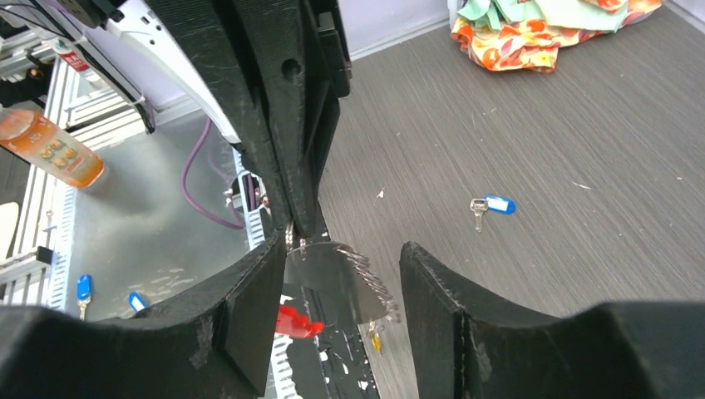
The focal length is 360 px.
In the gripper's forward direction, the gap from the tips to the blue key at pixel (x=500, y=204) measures 25.4 centimeters.
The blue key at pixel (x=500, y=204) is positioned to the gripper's right.
